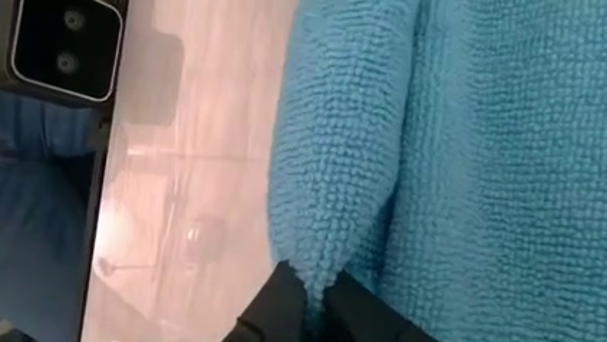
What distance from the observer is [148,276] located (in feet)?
0.622

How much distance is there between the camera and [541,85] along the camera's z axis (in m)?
0.117

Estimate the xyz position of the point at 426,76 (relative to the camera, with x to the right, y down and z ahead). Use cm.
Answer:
(3.2, -2.5, 12.8)

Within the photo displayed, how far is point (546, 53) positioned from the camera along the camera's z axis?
11.8cm

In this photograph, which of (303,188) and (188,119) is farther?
(188,119)

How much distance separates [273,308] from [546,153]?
3.03 inches

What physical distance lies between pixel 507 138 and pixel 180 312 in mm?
131

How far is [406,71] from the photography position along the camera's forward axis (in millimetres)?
122

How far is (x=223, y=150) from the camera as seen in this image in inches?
6.92

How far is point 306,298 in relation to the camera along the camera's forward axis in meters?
0.087

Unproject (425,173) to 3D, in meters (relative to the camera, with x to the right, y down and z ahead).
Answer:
(0.031, 0.001, 0.122)

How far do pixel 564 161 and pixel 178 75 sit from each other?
14.4cm

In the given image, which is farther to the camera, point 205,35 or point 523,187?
point 205,35

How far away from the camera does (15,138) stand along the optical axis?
2.245 feet

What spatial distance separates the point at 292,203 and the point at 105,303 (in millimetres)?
139

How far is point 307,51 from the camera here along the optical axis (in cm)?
12.0

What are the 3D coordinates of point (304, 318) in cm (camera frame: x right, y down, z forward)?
(0.0, 2.7, 8.3)

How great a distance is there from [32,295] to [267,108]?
2.466 feet

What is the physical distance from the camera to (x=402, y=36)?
121mm

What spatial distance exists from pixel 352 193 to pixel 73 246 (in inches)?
29.93

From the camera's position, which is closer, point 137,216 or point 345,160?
point 345,160
